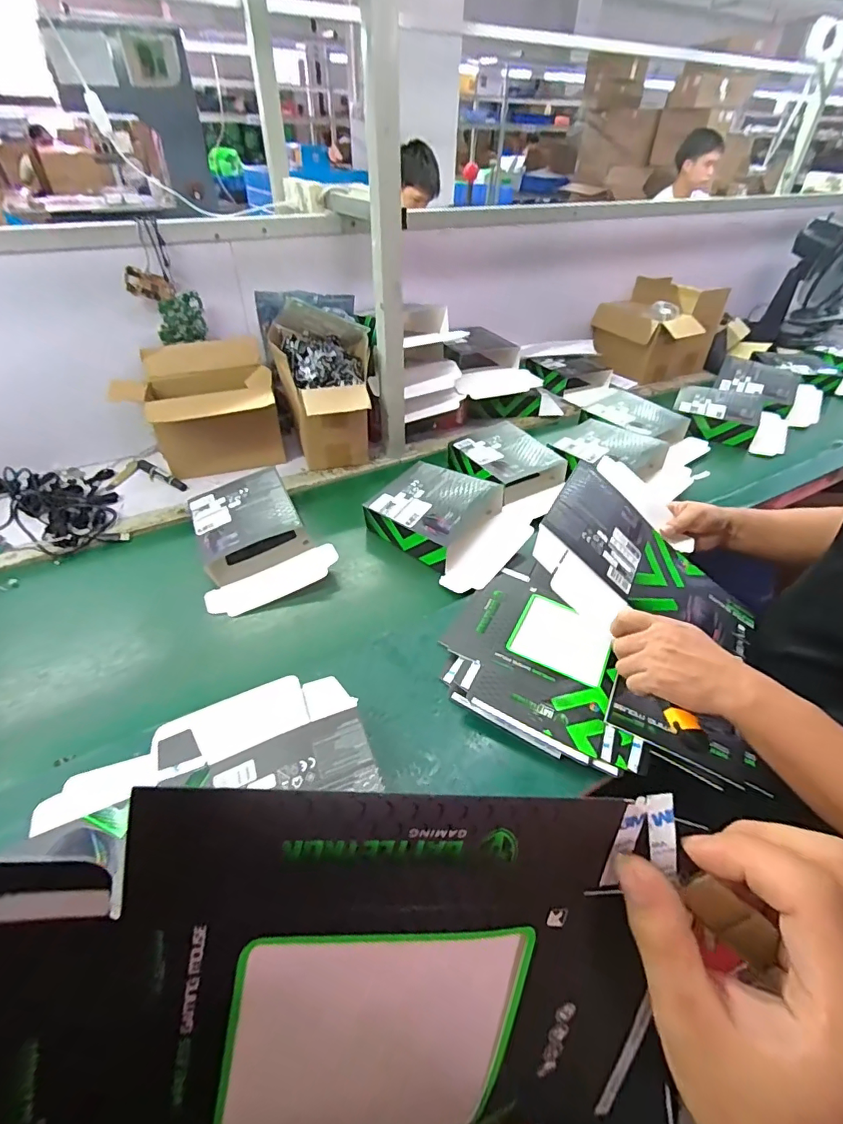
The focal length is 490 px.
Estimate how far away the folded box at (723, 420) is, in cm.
115.3
